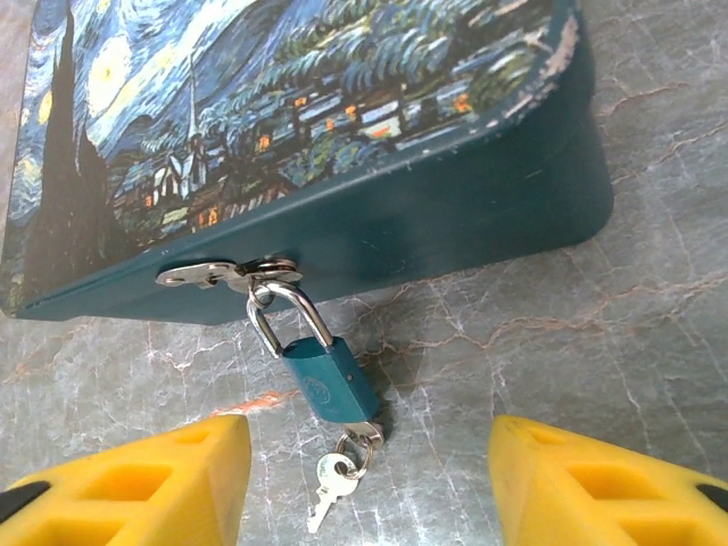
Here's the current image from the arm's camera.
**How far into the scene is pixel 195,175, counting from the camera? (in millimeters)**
92 millimeters

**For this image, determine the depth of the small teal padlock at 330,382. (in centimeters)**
12.6 centimeters

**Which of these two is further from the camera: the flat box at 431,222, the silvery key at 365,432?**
the silvery key

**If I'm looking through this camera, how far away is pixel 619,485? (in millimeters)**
71 millimeters

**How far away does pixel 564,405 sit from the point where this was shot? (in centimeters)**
11.3 centimeters

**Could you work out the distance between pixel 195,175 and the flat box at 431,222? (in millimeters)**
50 millimeters

